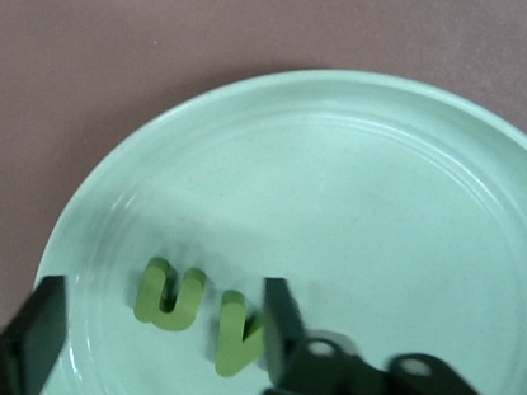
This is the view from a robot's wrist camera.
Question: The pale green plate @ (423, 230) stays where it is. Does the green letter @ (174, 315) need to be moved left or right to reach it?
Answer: Right.

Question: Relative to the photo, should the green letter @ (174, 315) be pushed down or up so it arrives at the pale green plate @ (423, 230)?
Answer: Up.

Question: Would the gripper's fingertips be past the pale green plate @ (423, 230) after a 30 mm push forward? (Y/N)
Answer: Y.

